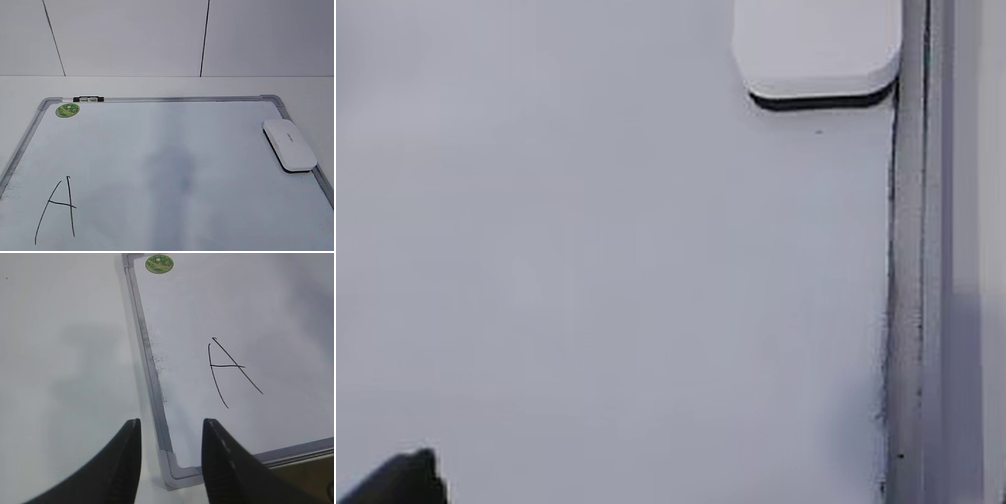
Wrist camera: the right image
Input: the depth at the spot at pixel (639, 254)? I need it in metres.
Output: roughly 0.393 m
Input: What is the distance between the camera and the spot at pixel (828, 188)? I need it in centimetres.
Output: roughly 39.0 cm
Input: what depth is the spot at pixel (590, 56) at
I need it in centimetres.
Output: roughly 45.5 cm
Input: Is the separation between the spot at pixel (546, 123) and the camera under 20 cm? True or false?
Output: false
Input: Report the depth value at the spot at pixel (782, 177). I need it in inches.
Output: roughly 15.7 in
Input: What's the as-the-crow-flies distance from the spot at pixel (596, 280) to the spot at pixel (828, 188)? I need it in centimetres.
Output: roughly 8.9 cm
